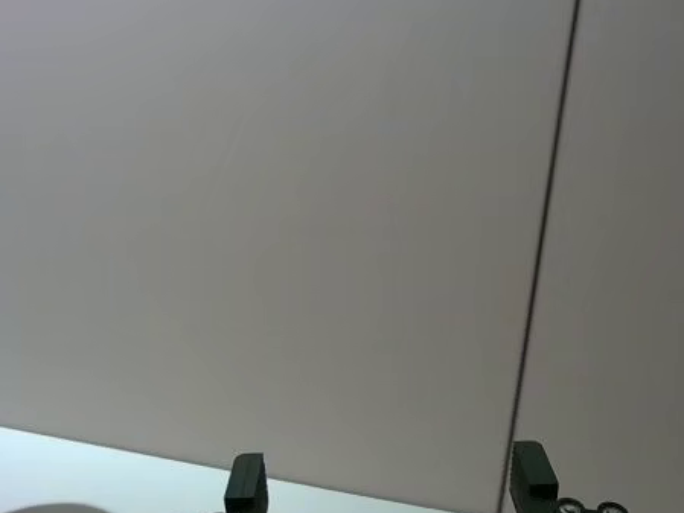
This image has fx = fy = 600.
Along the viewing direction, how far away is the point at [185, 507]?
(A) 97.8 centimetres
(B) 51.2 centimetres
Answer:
(B)
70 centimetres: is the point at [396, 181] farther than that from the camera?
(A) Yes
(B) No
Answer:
(B)
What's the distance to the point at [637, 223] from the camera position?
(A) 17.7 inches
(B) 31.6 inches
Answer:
(A)
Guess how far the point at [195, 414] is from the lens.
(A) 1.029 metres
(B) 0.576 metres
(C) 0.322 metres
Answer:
(B)
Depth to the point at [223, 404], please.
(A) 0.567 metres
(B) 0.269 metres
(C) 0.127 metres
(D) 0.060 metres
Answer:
(A)
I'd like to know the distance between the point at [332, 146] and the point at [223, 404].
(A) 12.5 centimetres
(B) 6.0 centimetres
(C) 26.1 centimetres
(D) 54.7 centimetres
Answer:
(C)
